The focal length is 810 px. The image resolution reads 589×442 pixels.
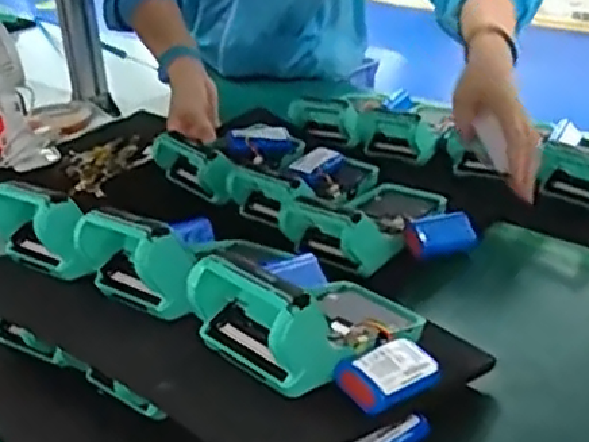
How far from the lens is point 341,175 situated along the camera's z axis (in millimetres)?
876

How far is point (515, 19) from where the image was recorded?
2.875 feet

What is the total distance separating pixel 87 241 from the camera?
0.553 m

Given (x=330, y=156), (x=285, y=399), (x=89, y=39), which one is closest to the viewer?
(x=285, y=399)

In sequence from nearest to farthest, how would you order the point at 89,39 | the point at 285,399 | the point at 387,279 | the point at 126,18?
1. the point at 285,399
2. the point at 387,279
3. the point at 126,18
4. the point at 89,39

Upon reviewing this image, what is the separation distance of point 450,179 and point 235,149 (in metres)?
0.276

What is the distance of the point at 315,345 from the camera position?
455mm

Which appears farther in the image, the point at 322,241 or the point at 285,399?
the point at 322,241

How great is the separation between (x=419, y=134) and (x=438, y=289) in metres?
0.286

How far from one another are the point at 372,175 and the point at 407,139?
9.8 cm

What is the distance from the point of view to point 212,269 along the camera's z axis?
463 mm

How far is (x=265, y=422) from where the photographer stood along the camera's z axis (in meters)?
0.425

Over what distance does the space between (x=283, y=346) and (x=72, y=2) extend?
0.902m

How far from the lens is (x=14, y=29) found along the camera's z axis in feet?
6.214

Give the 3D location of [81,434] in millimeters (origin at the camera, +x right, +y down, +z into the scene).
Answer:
(-152, 152, 559)

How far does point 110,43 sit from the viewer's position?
1.224m

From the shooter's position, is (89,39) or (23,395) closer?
(23,395)

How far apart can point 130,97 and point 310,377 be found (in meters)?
0.872

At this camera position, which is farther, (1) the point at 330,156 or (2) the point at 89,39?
(2) the point at 89,39

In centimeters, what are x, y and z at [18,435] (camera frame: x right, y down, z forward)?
(-20.0, 15.6, 56.6)

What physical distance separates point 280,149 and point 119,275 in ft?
1.234

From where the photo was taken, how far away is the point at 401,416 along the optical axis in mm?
499

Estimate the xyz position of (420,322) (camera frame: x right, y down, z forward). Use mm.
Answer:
(86, 70, 557)
